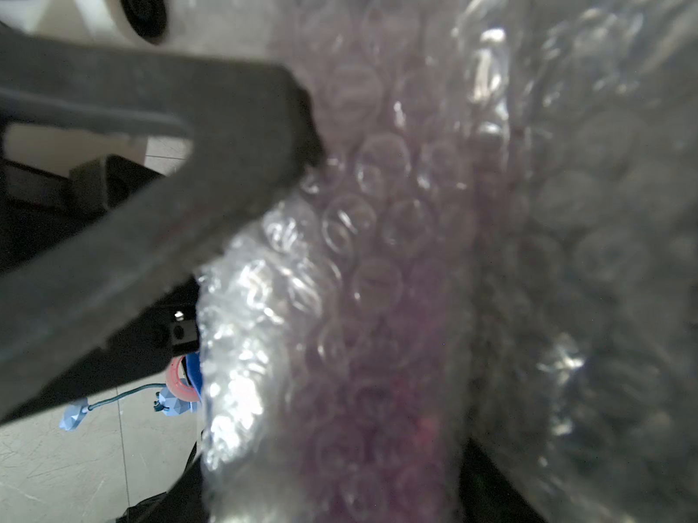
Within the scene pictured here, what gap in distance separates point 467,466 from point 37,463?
0.82 meters

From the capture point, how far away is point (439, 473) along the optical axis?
63mm

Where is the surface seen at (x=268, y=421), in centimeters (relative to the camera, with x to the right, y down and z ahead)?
(-1.5, 2.8, 5.6)

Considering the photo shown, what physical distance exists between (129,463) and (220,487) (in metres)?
0.77

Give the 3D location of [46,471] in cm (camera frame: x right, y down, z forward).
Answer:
(-56.4, 36.7, 54.2)

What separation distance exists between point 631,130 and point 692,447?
5.3cm

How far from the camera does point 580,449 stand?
0.218ft

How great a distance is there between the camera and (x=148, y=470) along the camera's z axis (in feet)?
2.02

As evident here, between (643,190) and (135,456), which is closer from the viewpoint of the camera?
(643,190)

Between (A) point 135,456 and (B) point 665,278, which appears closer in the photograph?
(B) point 665,278

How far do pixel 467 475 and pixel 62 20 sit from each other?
159 mm

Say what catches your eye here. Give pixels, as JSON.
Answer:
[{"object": "wine bottle", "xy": [378, 385]}]

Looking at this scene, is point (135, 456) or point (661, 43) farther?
point (135, 456)

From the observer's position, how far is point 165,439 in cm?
63.5

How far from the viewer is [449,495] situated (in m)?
0.07

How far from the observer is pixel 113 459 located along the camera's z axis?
0.59m

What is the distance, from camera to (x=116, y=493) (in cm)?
59.0

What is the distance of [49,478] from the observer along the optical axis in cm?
54.3
